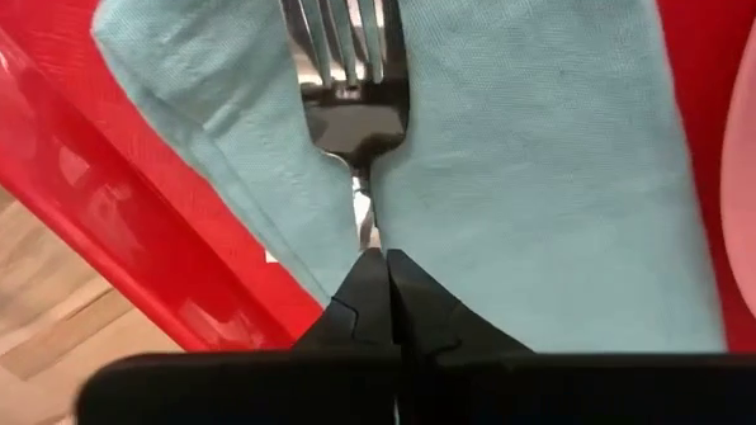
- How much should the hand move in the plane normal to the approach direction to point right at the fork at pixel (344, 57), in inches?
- Move 0.5 inches to the left and 2.1 inches up.
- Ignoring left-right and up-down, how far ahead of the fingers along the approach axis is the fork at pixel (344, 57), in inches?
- 0.4 inches along the approach axis.
